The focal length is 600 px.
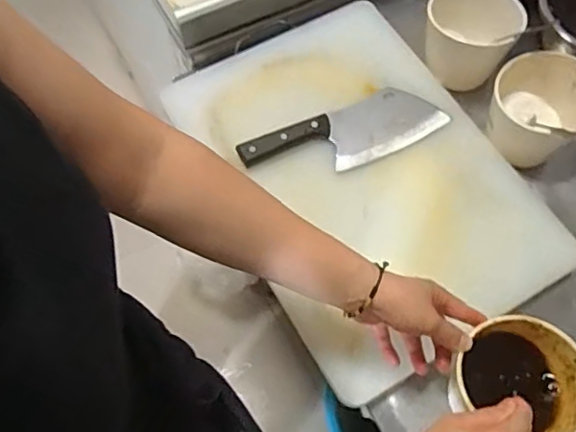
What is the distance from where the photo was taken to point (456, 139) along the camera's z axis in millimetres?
704

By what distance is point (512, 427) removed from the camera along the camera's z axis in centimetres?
43.7

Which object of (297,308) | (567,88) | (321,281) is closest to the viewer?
(321,281)

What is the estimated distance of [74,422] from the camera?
34.3 cm

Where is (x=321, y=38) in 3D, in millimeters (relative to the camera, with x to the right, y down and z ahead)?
(43, -230, 773)

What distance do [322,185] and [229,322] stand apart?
800 mm

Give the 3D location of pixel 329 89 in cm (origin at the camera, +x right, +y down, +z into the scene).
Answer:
(5.1, -15.4, 72.5)

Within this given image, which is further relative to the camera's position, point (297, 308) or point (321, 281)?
point (297, 308)

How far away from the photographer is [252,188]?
46.2 centimetres

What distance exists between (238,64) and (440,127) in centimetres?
25.9

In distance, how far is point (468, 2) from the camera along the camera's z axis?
0.712 metres

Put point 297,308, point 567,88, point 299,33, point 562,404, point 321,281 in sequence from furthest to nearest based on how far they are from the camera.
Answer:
point 299,33
point 567,88
point 297,308
point 562,404
point 321,281

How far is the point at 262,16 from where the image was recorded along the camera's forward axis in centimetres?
77.3

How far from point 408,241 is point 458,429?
0.840 feet

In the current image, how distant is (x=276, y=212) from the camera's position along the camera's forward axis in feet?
1.542

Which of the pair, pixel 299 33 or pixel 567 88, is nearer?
pixel 567 88

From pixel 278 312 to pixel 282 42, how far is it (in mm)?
773

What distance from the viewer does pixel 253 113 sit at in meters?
0.699

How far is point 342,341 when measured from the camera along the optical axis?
591 mm

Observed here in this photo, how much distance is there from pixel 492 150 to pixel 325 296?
1.072 feet

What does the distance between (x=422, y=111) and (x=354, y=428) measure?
1.954 feet

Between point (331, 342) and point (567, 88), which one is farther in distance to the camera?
point (567, 88)

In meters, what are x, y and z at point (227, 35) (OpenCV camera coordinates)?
(-0.078, -0.233, 0.768)
